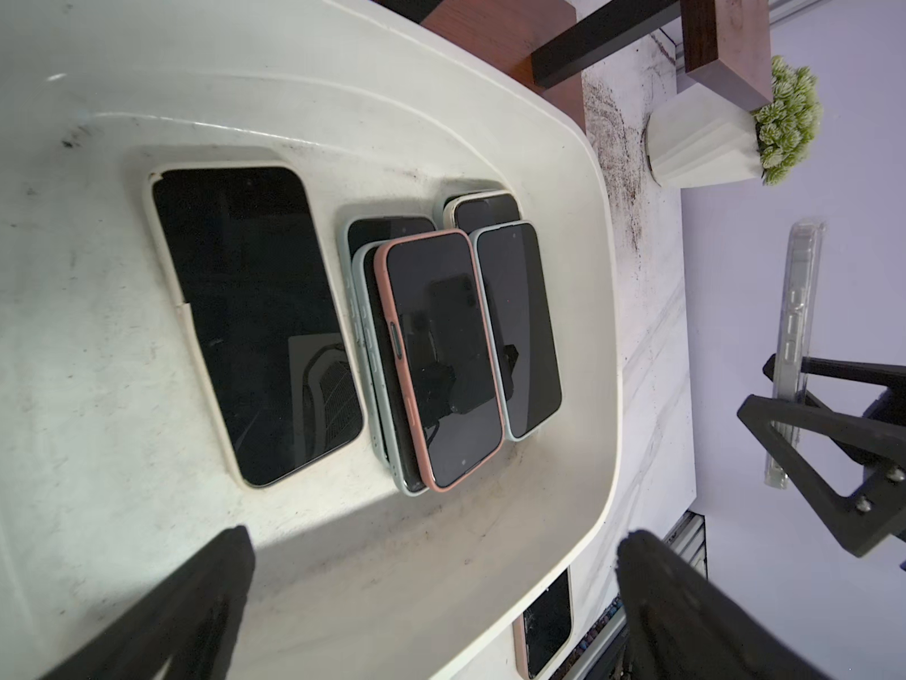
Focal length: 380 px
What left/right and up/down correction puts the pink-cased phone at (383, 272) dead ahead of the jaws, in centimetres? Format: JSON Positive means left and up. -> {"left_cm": 3.4, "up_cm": 1.8}
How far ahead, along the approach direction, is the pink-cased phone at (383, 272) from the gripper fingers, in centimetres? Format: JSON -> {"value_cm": 15.1}
